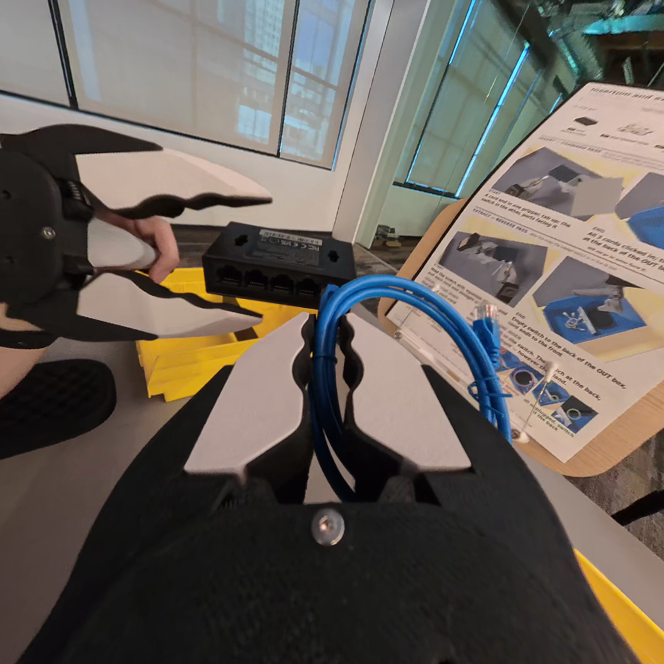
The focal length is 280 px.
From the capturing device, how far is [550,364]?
12.65 inches

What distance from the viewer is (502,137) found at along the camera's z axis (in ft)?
15.989

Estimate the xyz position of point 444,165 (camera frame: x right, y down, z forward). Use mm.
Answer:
(1804, -2666, 4451)

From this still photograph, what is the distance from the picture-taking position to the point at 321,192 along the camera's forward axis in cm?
331.7

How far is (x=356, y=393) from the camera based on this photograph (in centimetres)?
8.4

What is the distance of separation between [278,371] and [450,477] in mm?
56

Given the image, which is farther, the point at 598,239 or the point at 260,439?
the point at 598,239

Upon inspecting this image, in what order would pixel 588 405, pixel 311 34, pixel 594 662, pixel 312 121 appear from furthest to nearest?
pixel 312 121 → pixel 311 34 → pixel 588 405 → pixel 594 662

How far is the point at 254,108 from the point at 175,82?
0.634 m

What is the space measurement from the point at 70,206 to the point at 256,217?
10.461 ft

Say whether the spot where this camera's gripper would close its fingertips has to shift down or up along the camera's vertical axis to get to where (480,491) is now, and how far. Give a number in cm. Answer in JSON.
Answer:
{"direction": "down", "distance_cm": 4.1}

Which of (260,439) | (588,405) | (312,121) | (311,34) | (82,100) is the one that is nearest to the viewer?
(260,439)

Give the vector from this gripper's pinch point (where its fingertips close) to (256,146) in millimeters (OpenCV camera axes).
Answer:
(-726, -1773, 2523)

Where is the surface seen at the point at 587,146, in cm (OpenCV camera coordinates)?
(32.1, -23.3, 35.0)

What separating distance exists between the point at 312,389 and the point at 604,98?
1.836 feet

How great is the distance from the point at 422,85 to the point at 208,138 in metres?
2.209

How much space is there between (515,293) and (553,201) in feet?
0.395

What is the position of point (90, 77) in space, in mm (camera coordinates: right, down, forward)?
(-1599, -1684, 1847)

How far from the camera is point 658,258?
0.930 ft

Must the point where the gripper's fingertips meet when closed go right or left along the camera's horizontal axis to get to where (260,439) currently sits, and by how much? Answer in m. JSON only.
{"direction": "left", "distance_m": 0.017}

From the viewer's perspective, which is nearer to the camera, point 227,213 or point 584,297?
point 584,297

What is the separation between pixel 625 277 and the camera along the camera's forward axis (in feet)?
0.967

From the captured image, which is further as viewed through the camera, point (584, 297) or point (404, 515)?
point (584, 297)

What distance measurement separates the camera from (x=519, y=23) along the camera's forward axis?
3.546 meters

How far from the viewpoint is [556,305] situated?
1.073 feet

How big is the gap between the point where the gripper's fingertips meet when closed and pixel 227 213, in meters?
3.102

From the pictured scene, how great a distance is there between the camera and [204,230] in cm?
275.6
